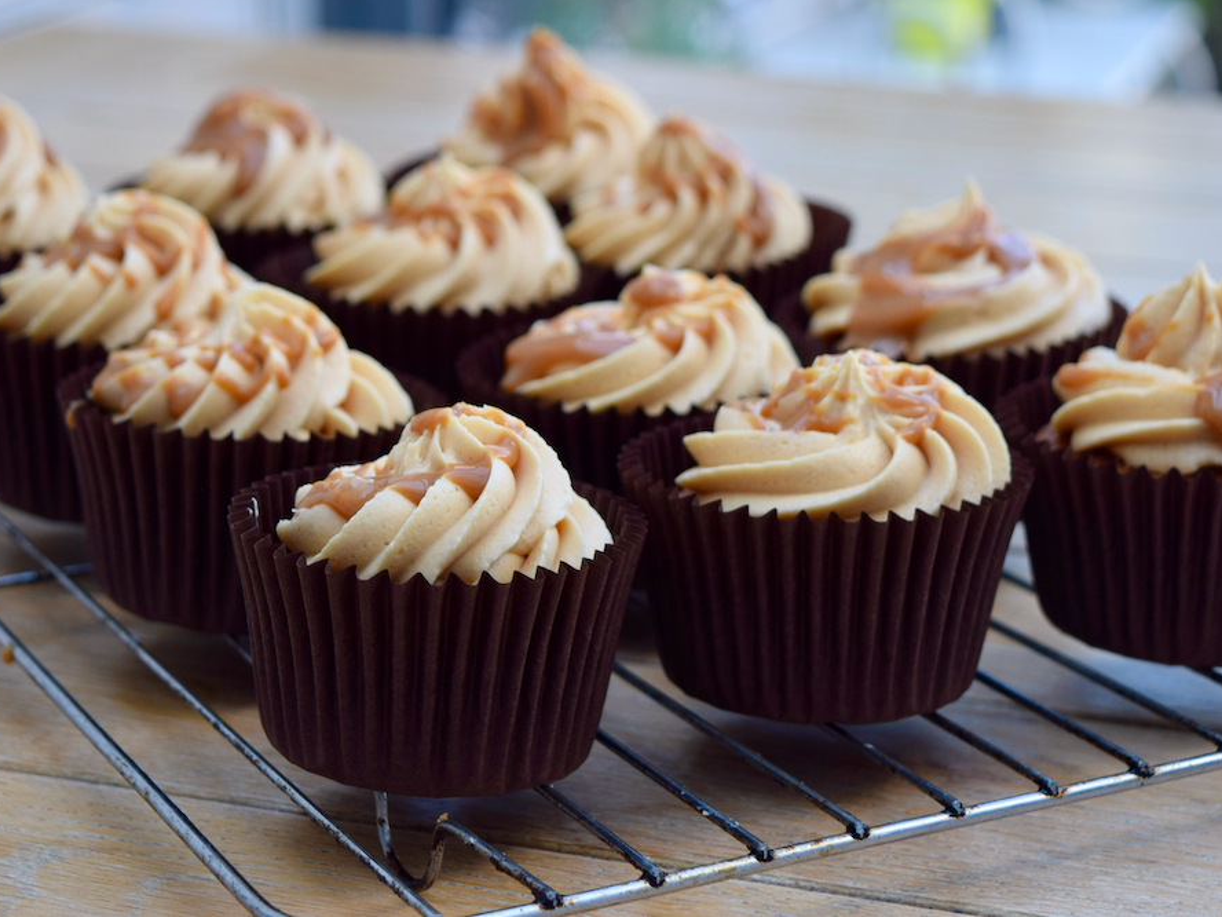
- the caramel frosting swirl near column 447, row 506 measured length: 0.053 m.
- measured distance the brown paper cupcake liner near column 431, row 660 to the caramel frosting swirl near column 447, row 506: 0.027 m.
- camera-to-caramel frosting swirl near column 447, row 506 distance: 0.492 m.
